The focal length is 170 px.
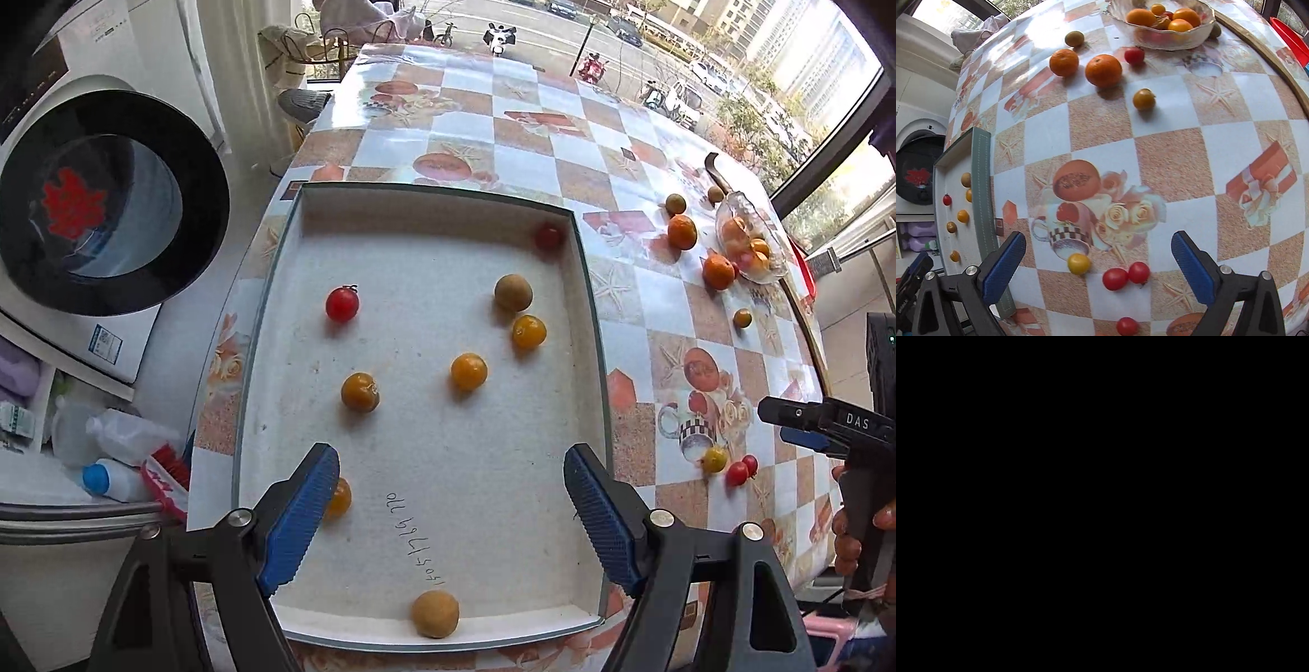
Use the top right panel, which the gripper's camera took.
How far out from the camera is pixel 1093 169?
0.167m

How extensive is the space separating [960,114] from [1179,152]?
17.63 inches

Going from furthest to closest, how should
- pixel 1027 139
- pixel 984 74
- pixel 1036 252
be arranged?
pixel 984 74, pixel 1027 139, pixel 1036 252

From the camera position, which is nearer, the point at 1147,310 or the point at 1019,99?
the point at 1147,310

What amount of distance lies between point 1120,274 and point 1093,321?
8.4 cm

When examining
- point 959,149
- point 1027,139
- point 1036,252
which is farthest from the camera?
point 959,149

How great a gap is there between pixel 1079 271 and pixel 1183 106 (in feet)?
0.610

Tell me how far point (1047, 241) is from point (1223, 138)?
0.209 meters

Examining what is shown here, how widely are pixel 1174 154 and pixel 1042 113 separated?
16.0 centimetres

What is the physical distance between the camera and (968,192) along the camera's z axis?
20.4 centimetres

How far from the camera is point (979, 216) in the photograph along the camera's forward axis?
7.07 inches

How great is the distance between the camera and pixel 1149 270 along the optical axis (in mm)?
126

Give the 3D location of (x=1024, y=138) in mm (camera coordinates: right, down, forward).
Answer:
(-99, -40, 204)

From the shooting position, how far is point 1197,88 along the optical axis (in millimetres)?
147

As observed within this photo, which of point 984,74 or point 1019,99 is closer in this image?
point 1019,99

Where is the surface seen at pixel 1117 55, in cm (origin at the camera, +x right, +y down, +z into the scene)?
(1.9, -13.9, 18.2)

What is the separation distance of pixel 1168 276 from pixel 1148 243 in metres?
0.040

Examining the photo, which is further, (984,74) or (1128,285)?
(984,74)

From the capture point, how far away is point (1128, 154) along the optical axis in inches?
6.27

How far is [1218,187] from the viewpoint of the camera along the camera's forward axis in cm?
12.8

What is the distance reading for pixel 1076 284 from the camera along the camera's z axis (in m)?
0.153

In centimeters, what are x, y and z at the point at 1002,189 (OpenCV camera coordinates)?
(-13.4, 2.7, 20.4)

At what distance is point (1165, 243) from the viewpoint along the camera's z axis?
0.136 metres
